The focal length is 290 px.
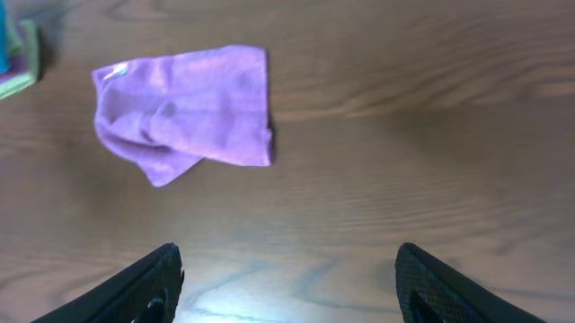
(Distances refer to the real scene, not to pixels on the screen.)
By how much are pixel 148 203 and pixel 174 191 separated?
0.04 m

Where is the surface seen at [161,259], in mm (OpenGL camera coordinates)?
(-36, -29, -85)

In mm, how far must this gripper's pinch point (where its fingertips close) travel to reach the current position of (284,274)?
270

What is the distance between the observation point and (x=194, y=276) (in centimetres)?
36.4

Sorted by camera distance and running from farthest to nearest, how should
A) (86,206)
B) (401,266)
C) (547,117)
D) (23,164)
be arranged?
(23,164), (86,206), (547,117), (401,266)

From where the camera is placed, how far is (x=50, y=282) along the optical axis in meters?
0.40

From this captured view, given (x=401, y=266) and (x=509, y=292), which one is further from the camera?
(x=509, y=292)

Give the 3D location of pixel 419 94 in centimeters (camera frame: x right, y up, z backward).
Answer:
(17.2, 8.4, -37.1)

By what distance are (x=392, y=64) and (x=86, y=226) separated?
0.48 metres

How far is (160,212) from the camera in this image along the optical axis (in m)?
0.39

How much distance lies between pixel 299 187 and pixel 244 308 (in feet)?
0.52

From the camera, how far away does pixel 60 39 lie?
1.683ft

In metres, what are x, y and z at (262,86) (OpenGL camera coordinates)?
(-0.031, 0.103, -0.408)

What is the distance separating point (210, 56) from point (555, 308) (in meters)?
0.51

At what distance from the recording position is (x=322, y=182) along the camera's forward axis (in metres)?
0.36

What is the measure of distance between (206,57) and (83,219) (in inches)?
11.61

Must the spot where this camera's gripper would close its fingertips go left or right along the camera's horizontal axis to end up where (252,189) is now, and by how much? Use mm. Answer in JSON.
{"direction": "left", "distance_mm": 42}

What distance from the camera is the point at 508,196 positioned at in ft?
1.06

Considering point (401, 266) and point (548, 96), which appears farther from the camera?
point (548, 96)

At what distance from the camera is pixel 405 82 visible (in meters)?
0.38

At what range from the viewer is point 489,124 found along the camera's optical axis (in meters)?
0.35

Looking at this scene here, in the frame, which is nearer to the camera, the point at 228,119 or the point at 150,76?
the point at 228,119

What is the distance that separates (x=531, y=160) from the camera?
1.077ft

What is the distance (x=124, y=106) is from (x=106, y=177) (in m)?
0.11

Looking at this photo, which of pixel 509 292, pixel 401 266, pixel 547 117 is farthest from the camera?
pixel 547 117

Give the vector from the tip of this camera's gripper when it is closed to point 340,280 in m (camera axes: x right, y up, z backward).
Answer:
(0.063, -0.103, -0.238)

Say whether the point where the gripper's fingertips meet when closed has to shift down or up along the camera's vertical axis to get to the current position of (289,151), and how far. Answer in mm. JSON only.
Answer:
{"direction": "up", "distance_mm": 47}
